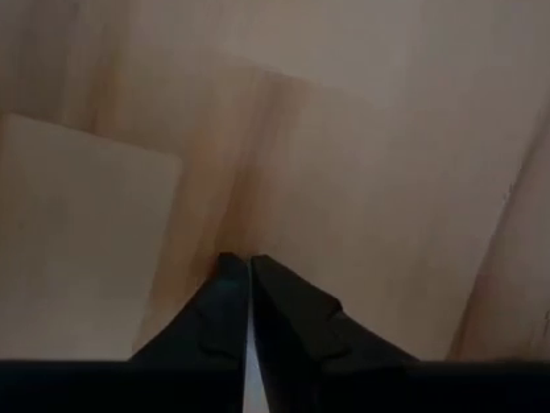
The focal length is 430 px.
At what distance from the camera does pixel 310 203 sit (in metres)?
0.11

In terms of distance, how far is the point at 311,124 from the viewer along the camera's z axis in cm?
10.8

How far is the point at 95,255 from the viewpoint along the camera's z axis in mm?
99

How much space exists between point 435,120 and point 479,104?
13mm

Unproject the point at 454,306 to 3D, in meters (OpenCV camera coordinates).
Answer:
(0.052, 0.029, 0.133)

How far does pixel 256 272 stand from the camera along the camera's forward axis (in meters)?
0.09

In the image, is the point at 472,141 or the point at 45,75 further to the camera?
the point at 472,141

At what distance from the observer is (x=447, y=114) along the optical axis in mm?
118

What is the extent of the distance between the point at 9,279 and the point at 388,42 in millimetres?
109

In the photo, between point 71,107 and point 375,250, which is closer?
point 71,107

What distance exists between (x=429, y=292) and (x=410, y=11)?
7.6 cm

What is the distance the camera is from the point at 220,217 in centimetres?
10.6

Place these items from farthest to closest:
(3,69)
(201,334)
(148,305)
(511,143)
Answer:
(511,143) > (148,305) > (3,69) > (201,334)

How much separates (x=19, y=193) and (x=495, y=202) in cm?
12.6

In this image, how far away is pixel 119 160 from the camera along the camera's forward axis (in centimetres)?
9.6

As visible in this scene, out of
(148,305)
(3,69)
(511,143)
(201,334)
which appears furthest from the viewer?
(511,143)

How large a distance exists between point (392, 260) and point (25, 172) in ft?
0.32

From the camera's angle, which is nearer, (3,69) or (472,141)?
(3,69)

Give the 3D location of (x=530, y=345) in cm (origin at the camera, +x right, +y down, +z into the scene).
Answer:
(7.9, 4.3, 14.4)

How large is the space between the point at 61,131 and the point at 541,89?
125 millimetres

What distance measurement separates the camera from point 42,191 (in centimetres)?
9.3

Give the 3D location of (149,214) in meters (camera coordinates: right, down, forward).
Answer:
(-0.031, 0.002, 0.101)

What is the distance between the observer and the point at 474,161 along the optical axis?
124mm
